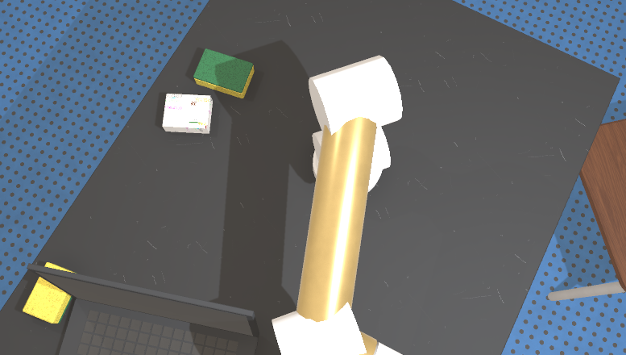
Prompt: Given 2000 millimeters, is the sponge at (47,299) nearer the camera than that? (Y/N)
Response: Y

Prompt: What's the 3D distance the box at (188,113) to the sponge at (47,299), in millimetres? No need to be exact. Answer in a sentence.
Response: The real-world distance between the box at (188,113) and the sponge at (47,299) is approximately 405 millimeters.

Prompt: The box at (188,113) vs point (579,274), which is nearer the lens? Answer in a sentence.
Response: From the camera's viewpoint, the closer of the box at (188,113) and point (579,274) is the box at (188,113).

